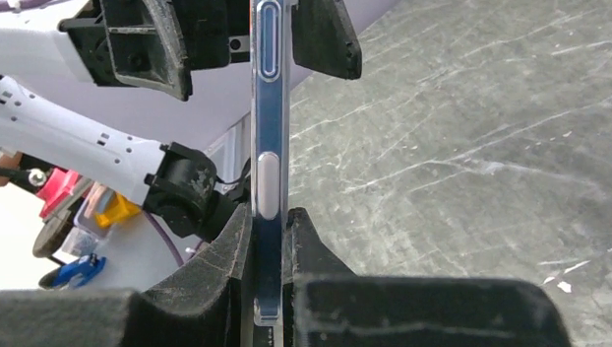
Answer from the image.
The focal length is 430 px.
Need depth of the surface at [470, 263] from the camera. Answer in centimetres. -> About 33.9 cm.
Say how far the surface at [470, 263] is from the surface at [507, 182]. Answer in centimetres. -> Close to 7.6 cm.
In three-dimensional space, how far apart are the surface at [26, 18] and the surface at [154, 233] in centimetres? -> That's roughly 50.4 cm.
Can you estimate how far the surface at [119, 108] is from the surface at [367, 163] in centimetres? -> It comes to 49.3 cm.
How do the surface at [26, 18] and the surface at [273, 18] compare, which is closer to the camera? -> It looks like the surface at [273, 18] is nearer.
Along the viewing direction, how far away is the surface at [119, 108] in centimetres? -> Looks like 75.4 cm.
From the camera's point of view, which is nearer: the surface at [367, 163] or the surface at [507, 182]? -> Should be the surface at [507, 182].
